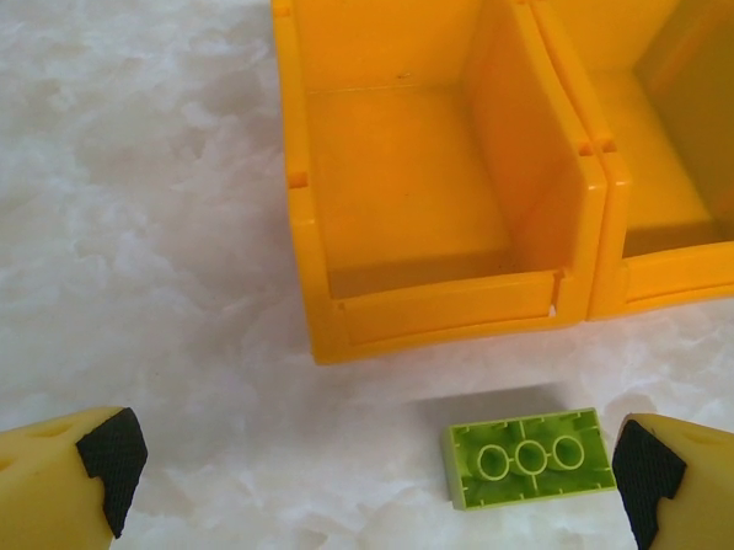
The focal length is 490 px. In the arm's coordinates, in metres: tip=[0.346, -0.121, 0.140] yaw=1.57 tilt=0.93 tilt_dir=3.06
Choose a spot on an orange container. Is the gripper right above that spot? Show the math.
Orange container: at (445, 175)
Where the gripper would land: (346, 474)
Error right in the picture ≈ 0.051 m
Error up in the picture ≈ 0.154 m
Picture right, in the arm's axes = (cos(yaw), sin(yaw)) = (cos(1.57), sin(1.57)) = (0.001, 1.000)
Picture up, in the arm's axes = (-sin(yaw), cos(yaw)) = (-1.000, 0.001)
Move = error right * picture right + error up * picture up = 0.051 * (0.001, 1.000) + 0.154 * (-1.000, 0.001) = (-0.154, 0.051) m
Target = tip + move = (0.346, -0.121) + (-0.154, 0.051) = (0.192, -0.070) m
Length of the move = sqrt((-0.154)^2 + 0.051^2) = 0.162 m
Lined up (within 0.02 m)? 0.162 >= 0.02, so no
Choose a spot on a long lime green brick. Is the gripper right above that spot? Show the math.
Long lime green brick: at (541, 457)
Where the gripper would land: (346, 474)
Error right in the picture ≈ 0.078 m
Error up in the picture ≈ 0.006 m
Picture right, in the arm's axes = (cos(yaw), sin(yaw)) = (cos(1.57), sin(1.57)) = (0.001, 1.000)
Picture up, in the arm's axes = (-sin(yaw), cos(yaw)) = (-1.000, 0.001)
Move = error right * picture right + error up * picture up = 0.078 * (0.001, 1.000) + 0.006 * (-1.000, 0.001) = (-0.006, 0.078) m
Target = tip + move = (0.346, -0.121) + (-0.006, 0.078) = (0.340, -0.043) m
Length of the move = sqrt((-0.006)^2 + 0.078^2) = 0.078 m
Lined up (within 0.02 m)? 0.078 >= 0.02, so no
